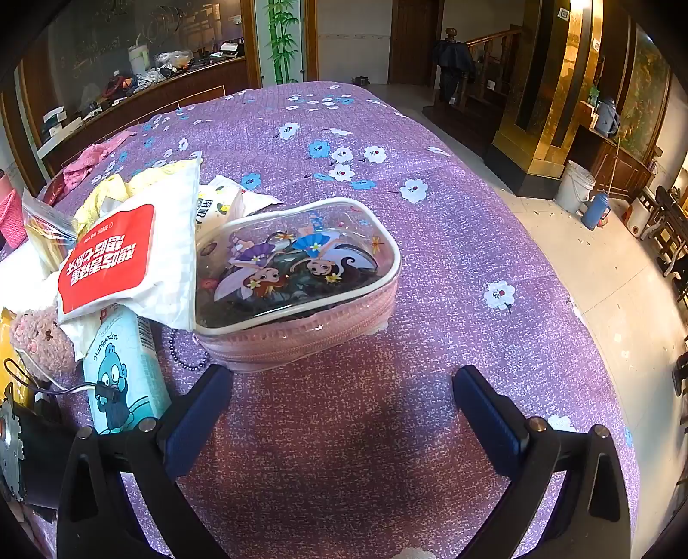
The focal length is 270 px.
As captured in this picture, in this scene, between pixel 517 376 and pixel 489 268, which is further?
pixel 489 268

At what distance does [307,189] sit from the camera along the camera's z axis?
18.8 centimetres

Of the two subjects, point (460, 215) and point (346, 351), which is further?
point (460, 215)

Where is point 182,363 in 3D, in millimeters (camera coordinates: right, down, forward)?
(-79, 37, 110)

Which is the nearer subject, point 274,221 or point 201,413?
point 201,413

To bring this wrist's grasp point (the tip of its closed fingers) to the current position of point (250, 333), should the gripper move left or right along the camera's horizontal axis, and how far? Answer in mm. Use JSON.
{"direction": "left", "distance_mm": 35}

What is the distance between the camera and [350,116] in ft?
0.968

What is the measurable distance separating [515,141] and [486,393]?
2.075 metres

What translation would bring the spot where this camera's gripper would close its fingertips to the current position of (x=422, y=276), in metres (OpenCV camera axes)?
(0.042, -0.044, 0.012)

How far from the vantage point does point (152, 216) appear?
0.086 m

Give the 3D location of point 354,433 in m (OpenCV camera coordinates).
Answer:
(0.005, 0.058, 0.095)

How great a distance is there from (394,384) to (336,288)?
0.048 meters

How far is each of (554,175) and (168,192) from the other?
2.304 m

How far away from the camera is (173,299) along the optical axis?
0.251 ft

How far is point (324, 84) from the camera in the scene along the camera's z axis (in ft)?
1.470

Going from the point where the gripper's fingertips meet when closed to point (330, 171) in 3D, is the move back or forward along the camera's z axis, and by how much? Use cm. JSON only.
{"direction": "forward", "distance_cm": 8.0}

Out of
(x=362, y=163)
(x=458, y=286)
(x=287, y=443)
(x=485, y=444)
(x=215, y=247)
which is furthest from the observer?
(x=362, y=163)

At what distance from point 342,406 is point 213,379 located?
0.175 feet

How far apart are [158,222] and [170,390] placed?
0.078m

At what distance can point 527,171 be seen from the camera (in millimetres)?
1364

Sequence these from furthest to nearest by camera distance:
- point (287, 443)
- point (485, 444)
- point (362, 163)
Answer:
1. point (362, 163)
2. point (287, 443)
3. point (485, 444)

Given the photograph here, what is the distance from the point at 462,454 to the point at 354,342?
0.071 meters

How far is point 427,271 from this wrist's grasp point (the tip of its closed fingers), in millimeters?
67

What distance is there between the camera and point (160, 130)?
337 mm

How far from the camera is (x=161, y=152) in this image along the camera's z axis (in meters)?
0.273

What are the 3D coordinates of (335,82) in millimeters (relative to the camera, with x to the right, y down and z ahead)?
(-17, -464, 461)

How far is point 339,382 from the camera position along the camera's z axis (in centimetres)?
10.8
